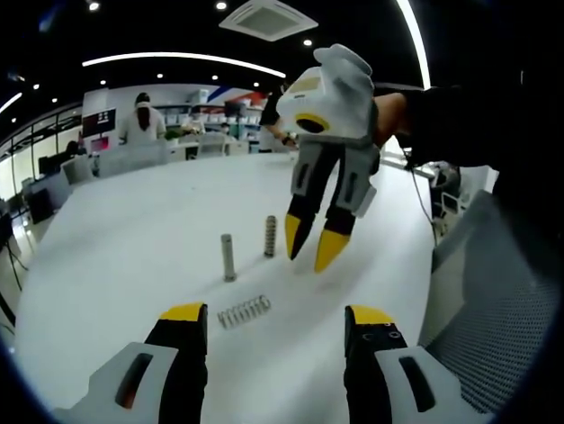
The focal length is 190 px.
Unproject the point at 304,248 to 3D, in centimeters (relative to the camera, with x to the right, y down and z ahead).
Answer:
(3.4, 5.6, 28.7)

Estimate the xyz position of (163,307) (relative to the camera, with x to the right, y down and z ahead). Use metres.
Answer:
(-0.125, 0.099, 0.153)

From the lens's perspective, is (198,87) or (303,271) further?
(198,87)

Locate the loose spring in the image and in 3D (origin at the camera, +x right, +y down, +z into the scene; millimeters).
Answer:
(245, 310), at (-37, 99, 173)

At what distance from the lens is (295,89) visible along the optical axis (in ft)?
0.400

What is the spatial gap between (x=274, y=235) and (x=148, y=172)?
0.854 m

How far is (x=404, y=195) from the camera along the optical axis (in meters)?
0.661

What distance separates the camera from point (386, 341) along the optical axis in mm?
60

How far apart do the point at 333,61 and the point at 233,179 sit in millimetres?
579

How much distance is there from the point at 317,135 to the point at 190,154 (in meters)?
2.920

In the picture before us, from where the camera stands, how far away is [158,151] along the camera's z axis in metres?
1.009

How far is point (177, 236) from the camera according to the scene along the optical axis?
0.935 feet

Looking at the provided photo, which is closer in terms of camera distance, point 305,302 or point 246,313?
point 246,313

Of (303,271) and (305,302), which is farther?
(303,271)

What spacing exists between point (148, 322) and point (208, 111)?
484.9 centimetres

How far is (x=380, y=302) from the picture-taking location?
0.609 feet

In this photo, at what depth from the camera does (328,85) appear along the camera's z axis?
0.108m

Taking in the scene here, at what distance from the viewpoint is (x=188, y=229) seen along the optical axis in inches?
12.20
